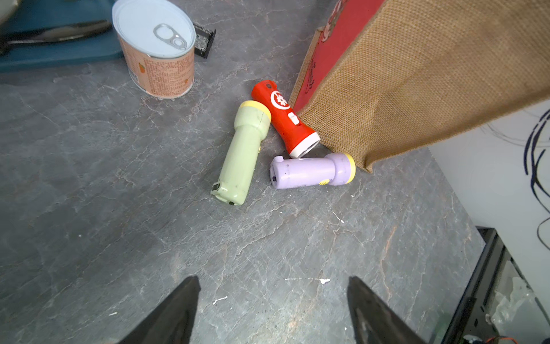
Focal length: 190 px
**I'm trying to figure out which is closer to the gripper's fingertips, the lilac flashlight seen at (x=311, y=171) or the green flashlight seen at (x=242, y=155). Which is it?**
the green flashlight

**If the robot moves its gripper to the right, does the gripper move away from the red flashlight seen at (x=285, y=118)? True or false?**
false

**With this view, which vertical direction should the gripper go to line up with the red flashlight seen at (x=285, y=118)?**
up

